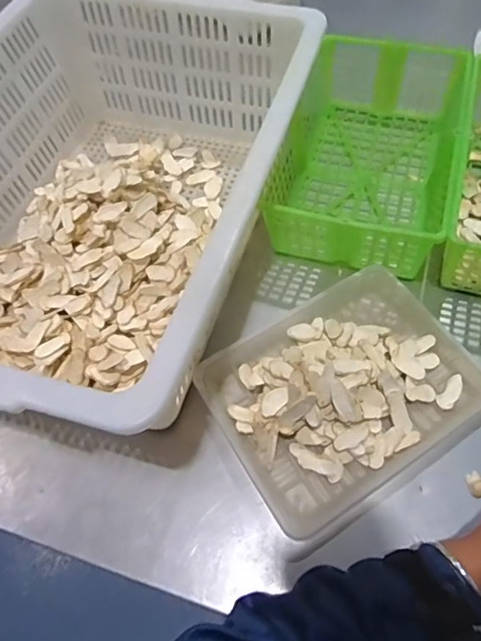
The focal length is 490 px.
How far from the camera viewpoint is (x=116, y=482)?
515mm

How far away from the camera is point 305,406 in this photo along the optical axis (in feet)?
1.583

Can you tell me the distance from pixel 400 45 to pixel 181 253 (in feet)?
1.473

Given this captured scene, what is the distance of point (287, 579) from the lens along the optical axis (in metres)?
0.453

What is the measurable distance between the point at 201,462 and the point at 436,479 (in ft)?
0.773

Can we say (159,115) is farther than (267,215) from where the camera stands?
Yes

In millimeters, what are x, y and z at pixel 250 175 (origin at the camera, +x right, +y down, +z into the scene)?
(9, -135, 457)

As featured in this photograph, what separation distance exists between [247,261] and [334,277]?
11.5 cm

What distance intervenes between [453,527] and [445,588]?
0.097 m

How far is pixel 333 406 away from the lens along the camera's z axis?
49.8 centimetres

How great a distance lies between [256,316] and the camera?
0.596 m

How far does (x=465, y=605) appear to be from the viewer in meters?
0.379

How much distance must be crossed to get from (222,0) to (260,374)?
1.526 ft

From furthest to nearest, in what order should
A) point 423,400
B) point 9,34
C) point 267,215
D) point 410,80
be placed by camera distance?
1. point 410,80
2. point 9,34
3. point 267,215
4. point 423,400

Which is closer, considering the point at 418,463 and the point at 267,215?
the point at 418,463

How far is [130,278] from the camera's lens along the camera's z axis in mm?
567

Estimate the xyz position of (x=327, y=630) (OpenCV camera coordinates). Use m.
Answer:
(0.066, 0.232, 0.378)

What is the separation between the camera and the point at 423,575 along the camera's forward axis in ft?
1.282

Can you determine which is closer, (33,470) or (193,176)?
(33,470)

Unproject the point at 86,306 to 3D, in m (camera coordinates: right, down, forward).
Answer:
(-0.170, -0.016, 0.559)

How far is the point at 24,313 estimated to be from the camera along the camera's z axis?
0.559 metres

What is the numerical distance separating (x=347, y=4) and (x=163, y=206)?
0.678 metres

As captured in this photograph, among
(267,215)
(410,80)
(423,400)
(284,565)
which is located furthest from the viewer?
(410,80)
